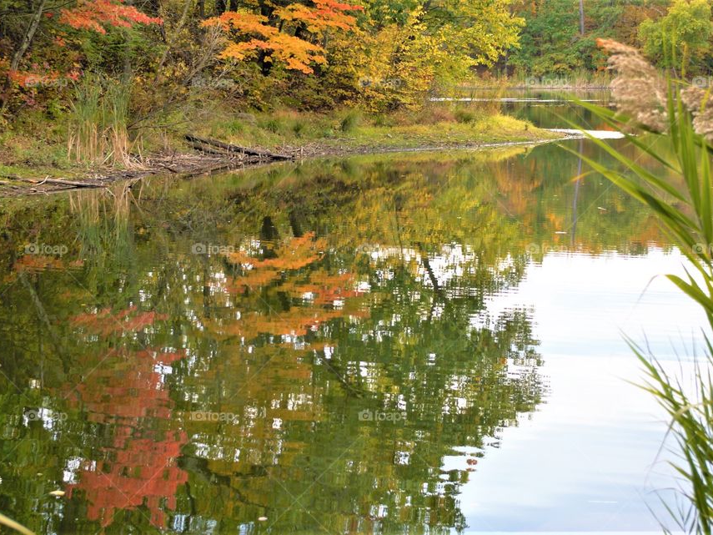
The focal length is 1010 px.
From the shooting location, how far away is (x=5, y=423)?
590 cm

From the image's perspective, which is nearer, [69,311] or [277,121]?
[69,311]

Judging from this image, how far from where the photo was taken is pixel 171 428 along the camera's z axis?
591 centimetres

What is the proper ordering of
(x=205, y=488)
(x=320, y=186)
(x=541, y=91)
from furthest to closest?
(x=541, y=91), (x=320, y=186), (x=205, y=488)

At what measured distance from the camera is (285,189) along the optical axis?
19.5 metres

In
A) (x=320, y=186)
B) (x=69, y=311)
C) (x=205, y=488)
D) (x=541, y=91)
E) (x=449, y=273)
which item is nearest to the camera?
(x=205, y=488)

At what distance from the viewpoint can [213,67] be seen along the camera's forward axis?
29186 millimetres

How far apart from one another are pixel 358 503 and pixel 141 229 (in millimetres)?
9619

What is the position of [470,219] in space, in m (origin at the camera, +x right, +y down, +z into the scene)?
(1.84, -0.77, 16.21)

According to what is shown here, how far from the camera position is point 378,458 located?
5.53 metres

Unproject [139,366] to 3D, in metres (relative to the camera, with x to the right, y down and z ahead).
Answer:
(-1.55, 0.71, 7.23)

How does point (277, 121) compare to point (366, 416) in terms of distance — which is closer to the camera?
point (366, 416)

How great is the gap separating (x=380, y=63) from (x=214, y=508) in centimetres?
2778

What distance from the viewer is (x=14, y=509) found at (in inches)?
184

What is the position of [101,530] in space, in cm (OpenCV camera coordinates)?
(-115, 118, 455)

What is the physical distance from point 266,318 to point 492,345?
6.68ft

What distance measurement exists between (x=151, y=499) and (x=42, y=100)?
59.2 ft

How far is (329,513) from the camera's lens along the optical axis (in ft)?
15.9

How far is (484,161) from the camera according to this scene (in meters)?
27.5

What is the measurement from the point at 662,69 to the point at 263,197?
14946mm

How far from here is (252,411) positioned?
6.28 metres

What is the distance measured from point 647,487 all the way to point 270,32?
24.4 metres
